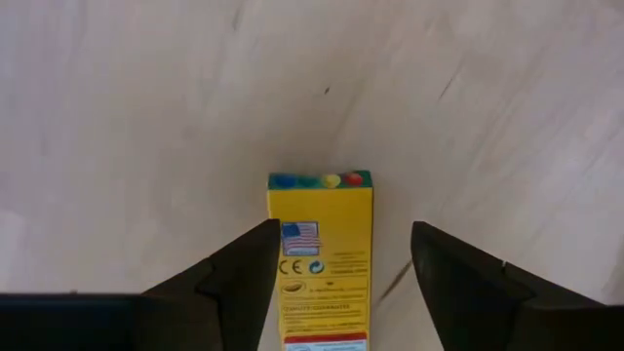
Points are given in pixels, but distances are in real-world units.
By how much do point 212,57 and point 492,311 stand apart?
108 millimetres

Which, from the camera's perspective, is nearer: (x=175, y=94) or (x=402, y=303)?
(x=175, y=94)

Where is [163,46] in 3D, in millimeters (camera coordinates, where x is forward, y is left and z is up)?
(105, 51, 44)

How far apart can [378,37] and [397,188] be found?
55 millimetres

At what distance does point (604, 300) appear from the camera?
13.9cm

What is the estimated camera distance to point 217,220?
0.403ft

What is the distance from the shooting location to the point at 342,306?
4.71 inches

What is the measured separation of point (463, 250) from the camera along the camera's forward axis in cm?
8.2

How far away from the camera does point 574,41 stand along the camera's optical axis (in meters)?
0.108

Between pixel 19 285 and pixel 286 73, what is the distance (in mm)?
138

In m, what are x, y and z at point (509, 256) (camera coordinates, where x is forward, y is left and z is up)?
(0.131, -0.081, -0.033)

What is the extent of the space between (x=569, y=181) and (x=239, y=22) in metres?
0.137

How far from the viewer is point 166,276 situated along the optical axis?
12.9cm

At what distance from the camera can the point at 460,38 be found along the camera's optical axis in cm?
10.7

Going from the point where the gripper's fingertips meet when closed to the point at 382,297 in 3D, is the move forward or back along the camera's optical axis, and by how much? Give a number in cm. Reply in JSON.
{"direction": "forward", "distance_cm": 2.5}

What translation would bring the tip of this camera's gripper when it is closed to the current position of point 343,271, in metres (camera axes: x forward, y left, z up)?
(0.002, 0.000, -0.014)

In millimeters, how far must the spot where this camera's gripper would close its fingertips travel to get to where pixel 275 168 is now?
35

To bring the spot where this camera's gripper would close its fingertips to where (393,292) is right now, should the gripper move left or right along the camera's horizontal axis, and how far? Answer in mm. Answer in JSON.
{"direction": "right", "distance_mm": 23}

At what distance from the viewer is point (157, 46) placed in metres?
0.105

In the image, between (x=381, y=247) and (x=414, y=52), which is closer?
(x=414, y=52)

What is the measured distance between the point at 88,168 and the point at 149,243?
0.036m

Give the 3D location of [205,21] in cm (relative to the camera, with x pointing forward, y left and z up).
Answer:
(10.3, 3.6, 5.2)

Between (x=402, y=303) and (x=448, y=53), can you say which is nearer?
(x=448, y=53)

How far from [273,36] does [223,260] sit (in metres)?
0.074

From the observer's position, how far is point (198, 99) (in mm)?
110
